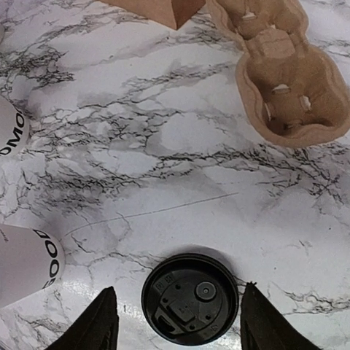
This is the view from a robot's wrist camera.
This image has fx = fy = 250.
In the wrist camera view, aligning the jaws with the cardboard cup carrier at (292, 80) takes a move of 11.9 cm right and 7.3 cm up.
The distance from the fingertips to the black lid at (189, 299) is 11.9 cm.
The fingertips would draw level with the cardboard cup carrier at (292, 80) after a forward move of 18.6 cm.
